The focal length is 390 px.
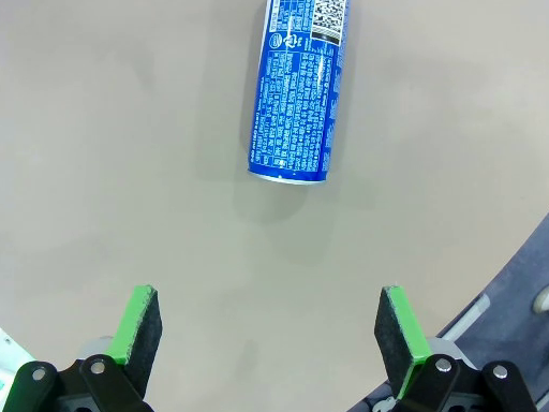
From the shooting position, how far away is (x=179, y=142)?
0.884ft

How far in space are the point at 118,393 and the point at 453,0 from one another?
1.106 ft

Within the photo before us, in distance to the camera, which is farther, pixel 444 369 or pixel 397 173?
pixel 397 173

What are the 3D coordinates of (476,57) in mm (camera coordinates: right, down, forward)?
(170, -124, 279)

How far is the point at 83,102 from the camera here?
0.832ft

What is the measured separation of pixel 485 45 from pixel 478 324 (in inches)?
56.53

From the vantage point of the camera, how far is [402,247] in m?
0.310

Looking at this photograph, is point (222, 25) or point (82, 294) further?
point (82, 294)

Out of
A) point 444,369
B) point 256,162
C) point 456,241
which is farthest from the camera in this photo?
point 456,241

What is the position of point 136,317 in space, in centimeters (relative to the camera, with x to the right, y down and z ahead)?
(-4.2, 3.4, 11.0)

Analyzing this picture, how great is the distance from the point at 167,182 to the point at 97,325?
0.458 feet

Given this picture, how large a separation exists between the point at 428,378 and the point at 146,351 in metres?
0.082

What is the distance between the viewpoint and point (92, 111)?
0.256 metres

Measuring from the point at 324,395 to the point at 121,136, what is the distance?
0.289 metres

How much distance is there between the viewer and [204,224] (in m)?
0.286

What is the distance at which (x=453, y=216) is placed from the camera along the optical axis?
0.310 metres

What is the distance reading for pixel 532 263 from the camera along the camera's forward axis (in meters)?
1.354

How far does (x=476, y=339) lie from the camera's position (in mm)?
1409

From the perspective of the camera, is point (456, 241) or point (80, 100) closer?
point (80, 100)

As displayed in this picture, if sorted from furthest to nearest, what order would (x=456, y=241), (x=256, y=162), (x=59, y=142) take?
(x=456, y=241) > (x=59, y=142) > (x=256, y=162)

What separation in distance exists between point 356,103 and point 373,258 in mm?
124

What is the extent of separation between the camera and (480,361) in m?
1.444

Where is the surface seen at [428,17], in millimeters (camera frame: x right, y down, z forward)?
(122, -149, 267)
